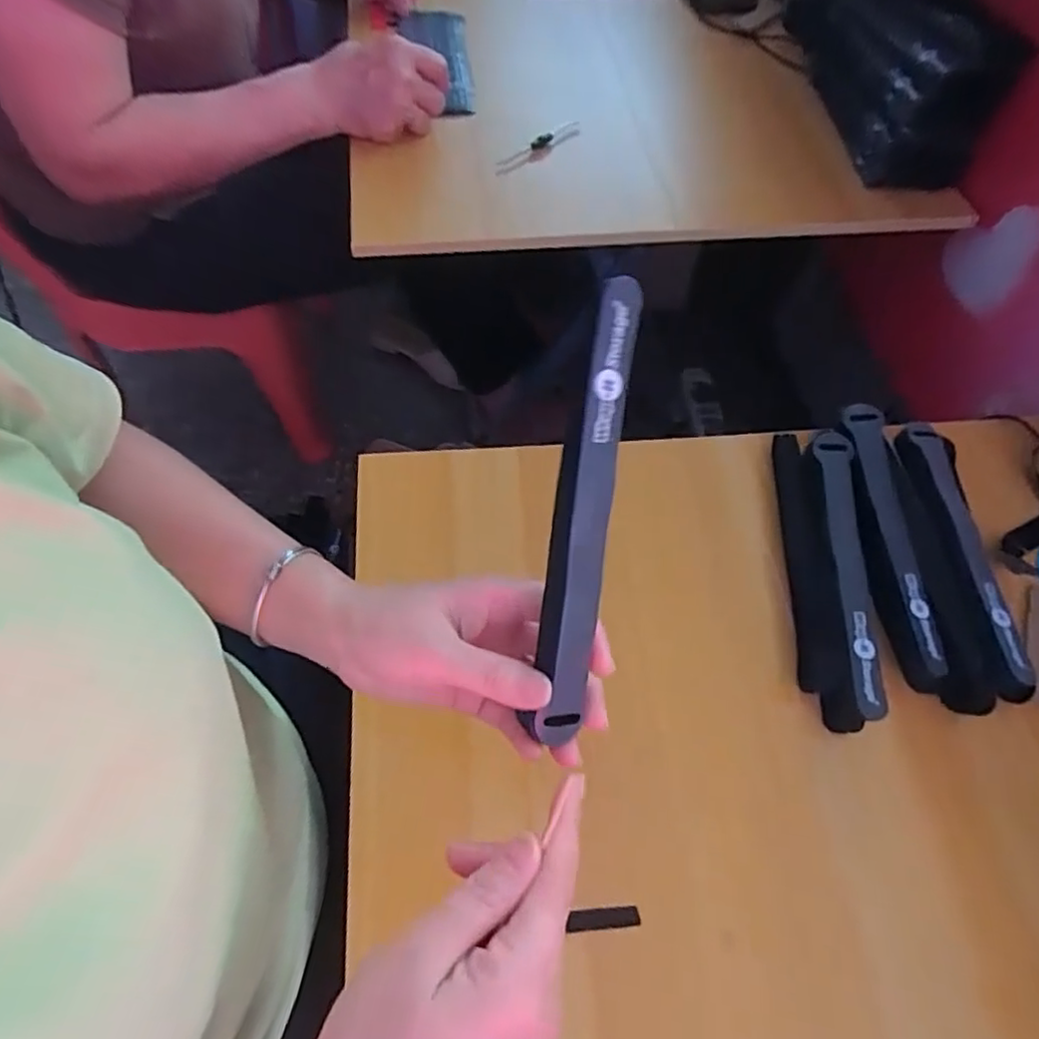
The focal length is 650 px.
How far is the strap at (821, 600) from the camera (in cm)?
44.5
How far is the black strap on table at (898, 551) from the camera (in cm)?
44.8
